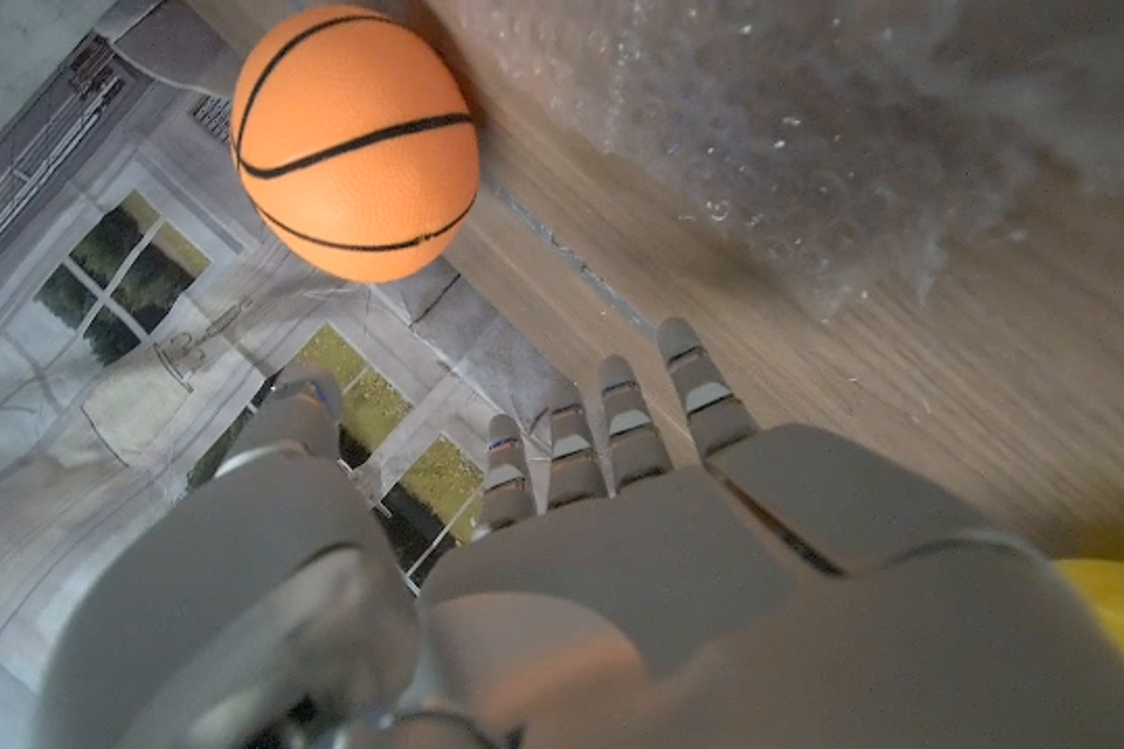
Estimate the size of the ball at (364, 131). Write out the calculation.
Actual size ≈ 10.0 cm
Edge pixels: (270, 226), (438, 59)
Size in pixels = sqrt((438 - 270)^2 + (226 - 59)^2) = 237 px
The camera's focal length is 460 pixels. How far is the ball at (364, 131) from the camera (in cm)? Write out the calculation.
Depth = focal length * actual size / size in pixels = 460 * 10.0 / 237 = 19.4 cm
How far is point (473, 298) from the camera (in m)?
0.57
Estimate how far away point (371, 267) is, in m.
0.22
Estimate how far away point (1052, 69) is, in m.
0.08
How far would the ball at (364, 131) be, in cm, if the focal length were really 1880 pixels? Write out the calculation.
Depth = focal length * actual size / size in pixels = 1880 * 10.0 / 237 = 79.3 cm
